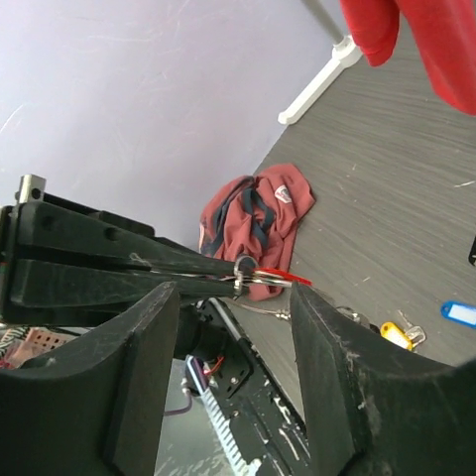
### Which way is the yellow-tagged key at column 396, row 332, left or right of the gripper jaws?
right

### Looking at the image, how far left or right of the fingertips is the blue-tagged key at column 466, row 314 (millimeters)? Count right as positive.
251

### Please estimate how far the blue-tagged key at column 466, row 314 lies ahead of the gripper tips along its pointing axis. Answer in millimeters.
129

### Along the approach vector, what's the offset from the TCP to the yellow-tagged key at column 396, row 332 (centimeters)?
13.6

